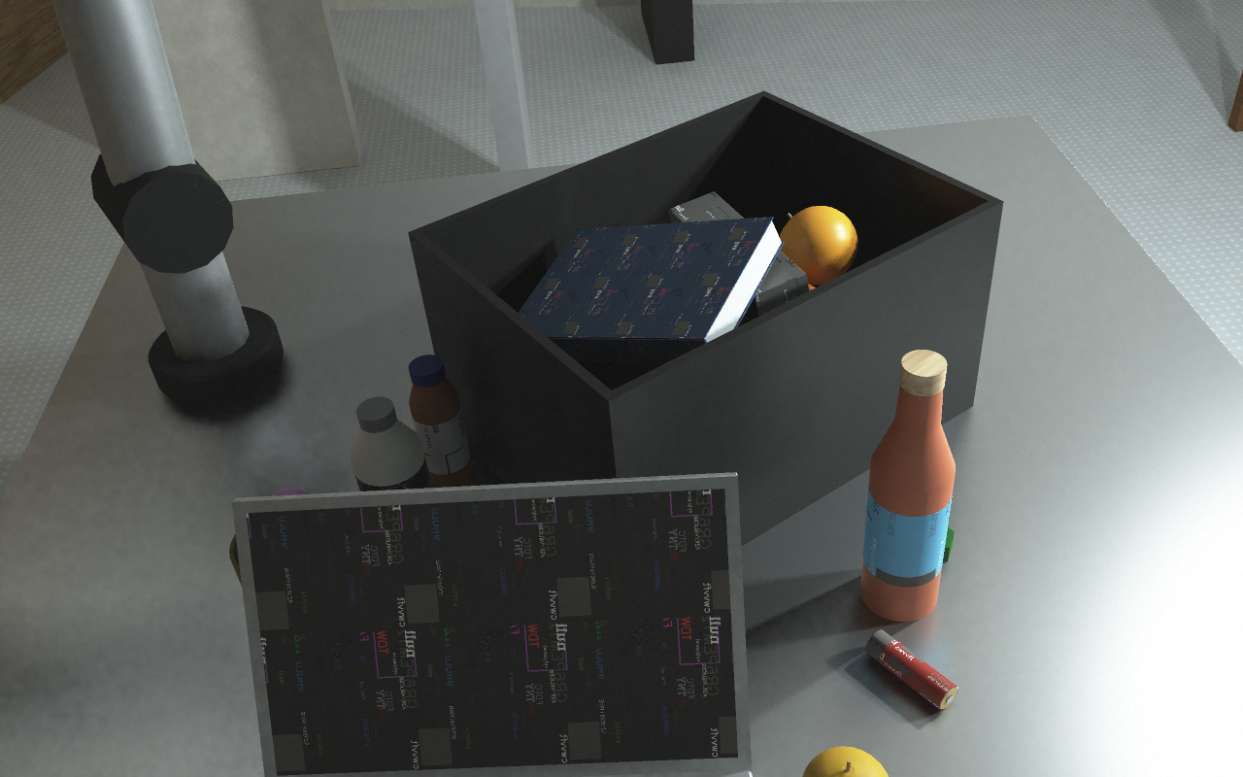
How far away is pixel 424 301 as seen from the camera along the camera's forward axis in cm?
103.4

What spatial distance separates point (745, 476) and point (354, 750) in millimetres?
360

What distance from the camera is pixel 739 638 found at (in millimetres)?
785

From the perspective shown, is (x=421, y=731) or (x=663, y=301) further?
(x=663, y=301)

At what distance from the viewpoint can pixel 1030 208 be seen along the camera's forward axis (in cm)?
136.7

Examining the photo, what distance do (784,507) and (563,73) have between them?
2901 mm

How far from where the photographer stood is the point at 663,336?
896 millimetres

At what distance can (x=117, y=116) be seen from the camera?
3.350 feet

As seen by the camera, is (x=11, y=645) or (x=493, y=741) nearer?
(x=493, y=741)

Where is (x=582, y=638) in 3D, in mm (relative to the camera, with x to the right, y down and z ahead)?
(-27, 170, 789)

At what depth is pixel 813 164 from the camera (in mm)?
1131

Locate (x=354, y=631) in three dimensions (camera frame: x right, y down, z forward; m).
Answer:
(-0.182, 0.166, 0.794)

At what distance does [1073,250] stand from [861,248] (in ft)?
1.05

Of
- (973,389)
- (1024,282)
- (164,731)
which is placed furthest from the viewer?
(1024,282)

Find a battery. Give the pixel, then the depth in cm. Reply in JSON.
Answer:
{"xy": [911, 669], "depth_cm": 84.6}

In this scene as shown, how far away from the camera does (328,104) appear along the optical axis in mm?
3138

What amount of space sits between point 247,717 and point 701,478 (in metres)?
0.40

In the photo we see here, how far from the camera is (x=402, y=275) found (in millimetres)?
1354
